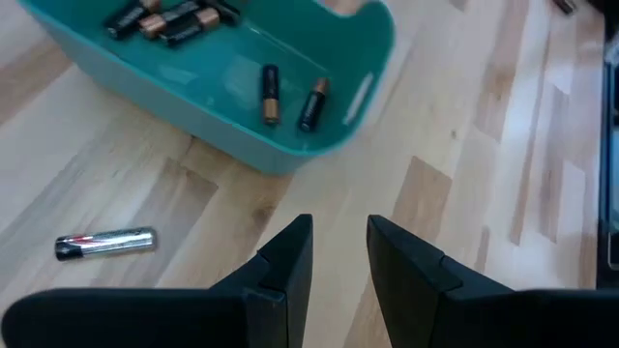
Q: I need to point straight at the battery at column 123, row 241. How much left/right, how much up/down?
A: Left by 0.124 m; down by 0.044 m.
Q: What's the lateral misalignment of the teal tray at column 191, row 82 relative to the jaws?
A: Left by 0.102 m.
Q: Would you say the end effector should go up or down, in its camera view, to point directly at the teal tray at column 191, row 82?
A: Up.
Q: Tool tip moves 0.1 m along its heading. Still short of the battery at column 123, row 241 afterwards? Return a boolean.
A: False
